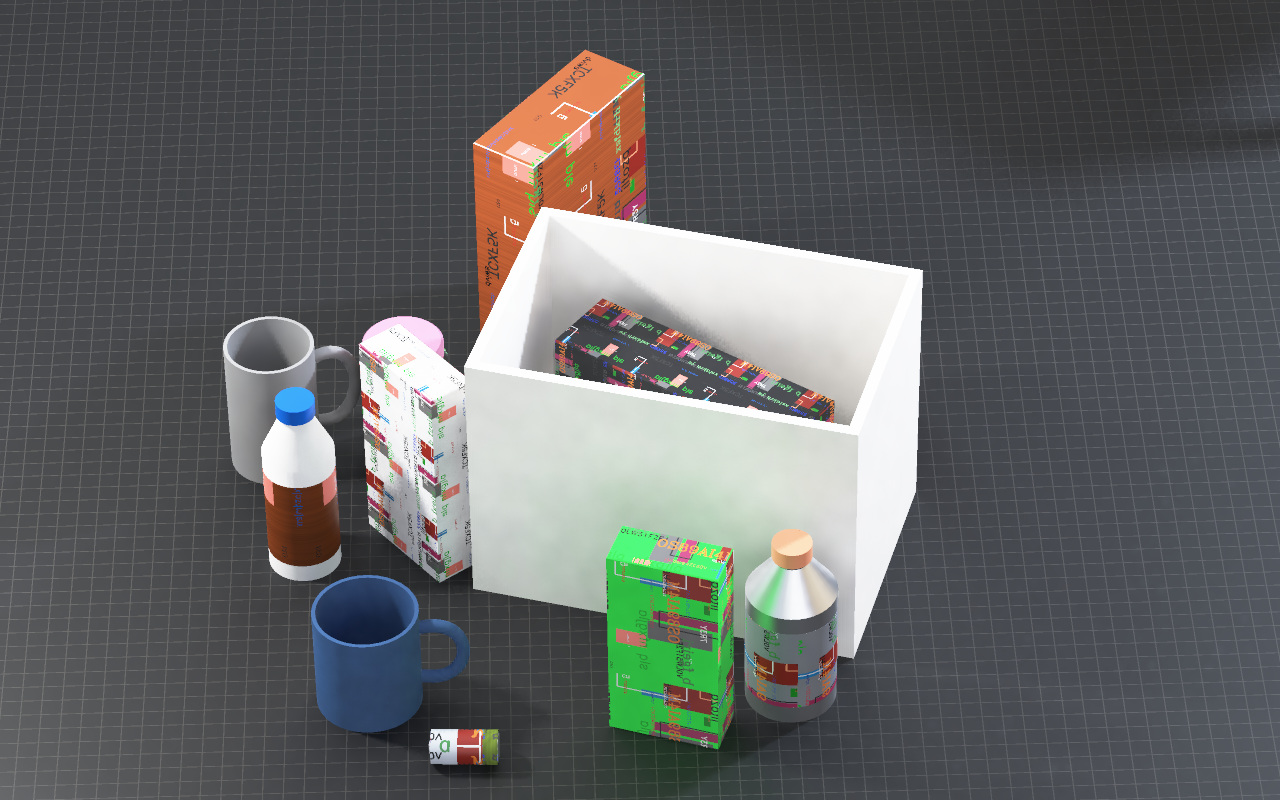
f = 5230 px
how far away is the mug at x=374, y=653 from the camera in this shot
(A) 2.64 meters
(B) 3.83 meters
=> B
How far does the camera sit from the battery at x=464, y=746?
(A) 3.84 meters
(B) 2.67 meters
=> A
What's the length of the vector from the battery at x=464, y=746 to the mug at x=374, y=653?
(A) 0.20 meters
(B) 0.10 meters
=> B
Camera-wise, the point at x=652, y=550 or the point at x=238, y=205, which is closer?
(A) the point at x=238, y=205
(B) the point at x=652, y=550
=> B
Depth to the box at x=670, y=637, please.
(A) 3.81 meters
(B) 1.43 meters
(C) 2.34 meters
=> A
